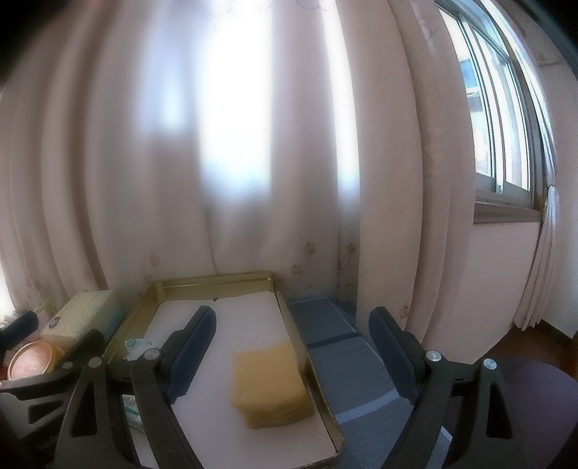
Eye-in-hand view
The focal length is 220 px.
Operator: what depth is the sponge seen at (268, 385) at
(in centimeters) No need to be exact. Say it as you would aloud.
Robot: Fourteen centimetres
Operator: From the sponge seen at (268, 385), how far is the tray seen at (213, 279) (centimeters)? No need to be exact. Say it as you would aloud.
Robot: Twenty-two centimetres
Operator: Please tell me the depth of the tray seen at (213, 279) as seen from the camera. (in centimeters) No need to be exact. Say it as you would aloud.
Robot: Thirty-three centimetres
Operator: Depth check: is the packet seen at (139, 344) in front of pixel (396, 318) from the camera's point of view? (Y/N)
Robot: Y
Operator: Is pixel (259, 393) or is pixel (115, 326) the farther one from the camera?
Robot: Pixel (115, 326)
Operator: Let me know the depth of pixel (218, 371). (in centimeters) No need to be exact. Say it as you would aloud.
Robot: Twenty centimetres
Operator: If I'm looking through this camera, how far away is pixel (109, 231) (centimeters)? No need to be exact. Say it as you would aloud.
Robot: Twenty-five centimetres
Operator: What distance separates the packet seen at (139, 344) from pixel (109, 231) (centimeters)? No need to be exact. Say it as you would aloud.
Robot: Eighteen centimetres
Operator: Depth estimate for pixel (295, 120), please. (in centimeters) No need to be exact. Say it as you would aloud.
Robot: Twenty-five centimetres
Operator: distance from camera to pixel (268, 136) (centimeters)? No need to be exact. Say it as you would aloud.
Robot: Twenty-six centimetres
